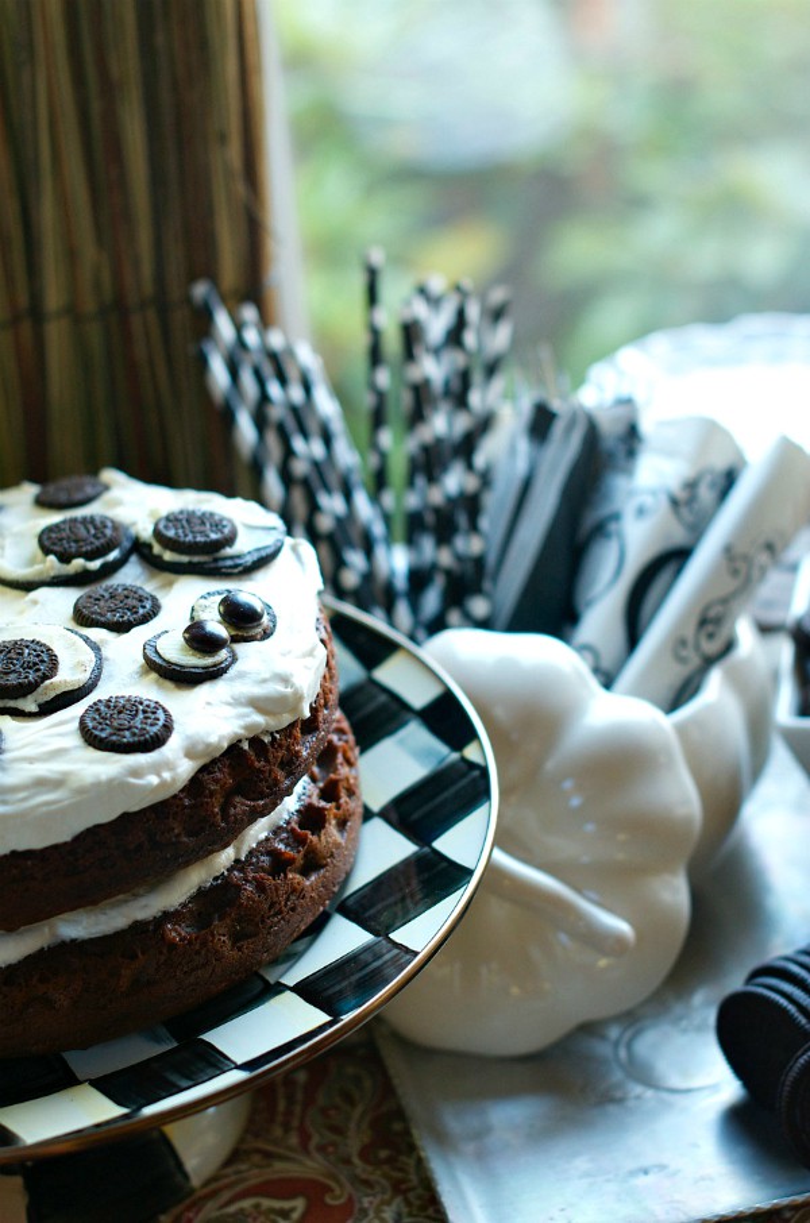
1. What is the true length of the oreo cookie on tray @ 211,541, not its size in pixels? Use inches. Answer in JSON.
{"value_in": 1.9}
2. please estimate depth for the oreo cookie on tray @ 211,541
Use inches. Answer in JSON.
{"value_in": 26.4}
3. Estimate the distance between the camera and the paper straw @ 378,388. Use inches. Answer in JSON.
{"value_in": 31.6}
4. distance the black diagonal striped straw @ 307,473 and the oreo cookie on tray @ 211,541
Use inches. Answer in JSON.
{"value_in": 5.0}
